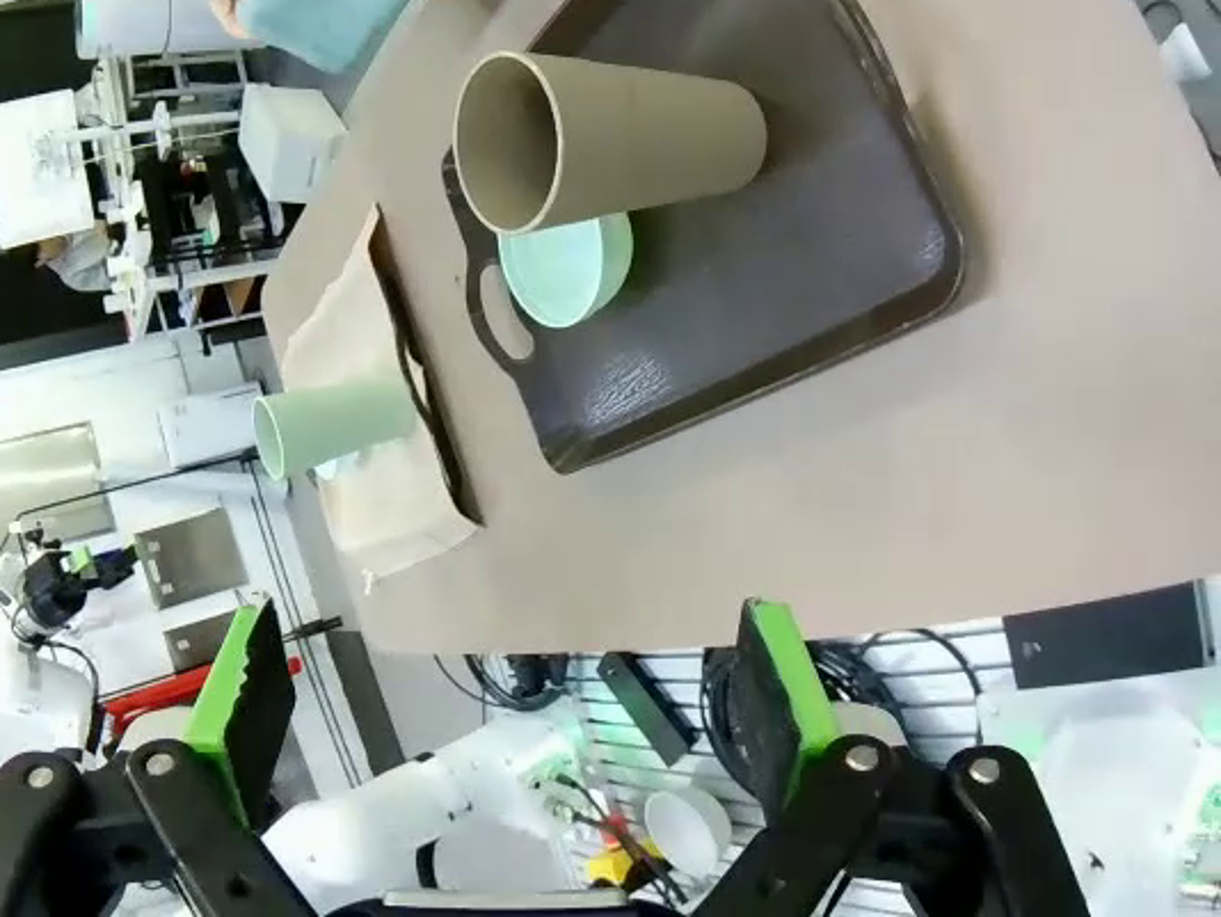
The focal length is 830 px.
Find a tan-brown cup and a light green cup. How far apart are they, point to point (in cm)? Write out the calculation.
Tan-brown cup: at (563, 140), depth ≈ 34.0 cm
Light green cup: at (309, 426), depth ≈ 78.9 cm
Offset in the image plane ≈ 25.5 cm
Depth offset = 78.9 - 34.0 = 44.9 cm
Total distance = sqrt(offset in the image plane^2 + depth offset^2) = sqrt(25.5^2 + 44.9^2) = 51.6 cm
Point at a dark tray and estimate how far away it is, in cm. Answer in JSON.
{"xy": [767, 282], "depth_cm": 46.2}
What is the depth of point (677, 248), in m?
0.514
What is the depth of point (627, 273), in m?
0.560
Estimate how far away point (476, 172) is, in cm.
41.2
